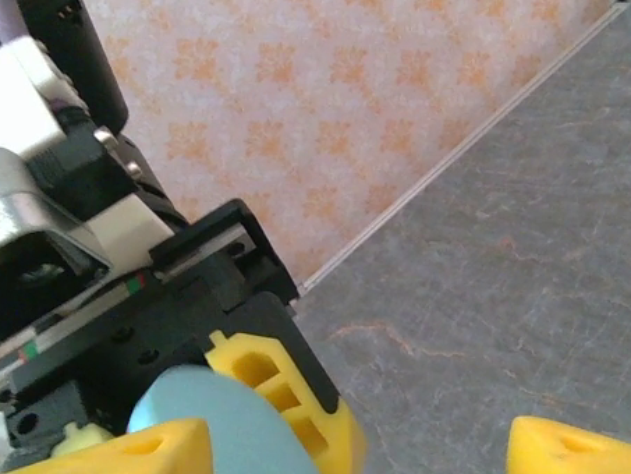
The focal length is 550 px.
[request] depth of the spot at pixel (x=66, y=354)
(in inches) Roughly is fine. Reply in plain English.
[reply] Looking through the camera, the spot at pixel (x=66, y=354) is about 6in away.
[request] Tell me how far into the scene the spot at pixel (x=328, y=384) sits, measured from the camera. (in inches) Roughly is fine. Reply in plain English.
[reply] The spot at pixel (x=328, y=384) sits 6in from the camera.
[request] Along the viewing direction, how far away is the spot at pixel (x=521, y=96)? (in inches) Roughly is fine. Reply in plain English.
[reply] The camera depth at the spot at pixel (x=521, y=96) is 27in.
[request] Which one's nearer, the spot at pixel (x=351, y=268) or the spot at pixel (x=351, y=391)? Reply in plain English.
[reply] Measured from the camera, the closer of the spot at pixel (x=351, y=268) and the spot at pixel (x=351, y=391) is the spot at pixel (x=351, y=391).
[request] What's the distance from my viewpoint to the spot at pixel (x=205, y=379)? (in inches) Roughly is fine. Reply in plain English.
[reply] The spot at pixel (x=205, y=379) has a depth from the camera of 5in.
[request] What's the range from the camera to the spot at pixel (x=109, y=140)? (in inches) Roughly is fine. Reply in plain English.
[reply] The distance between the lens and the spot at pixel (x=109, y=140) is 5in.
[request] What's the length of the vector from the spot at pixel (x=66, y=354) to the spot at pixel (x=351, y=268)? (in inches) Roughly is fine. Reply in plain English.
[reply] The 3D distance between the spot at pixel (x=66, y=354) and the spot at pixel (x=351, y=268) comes to 21in.
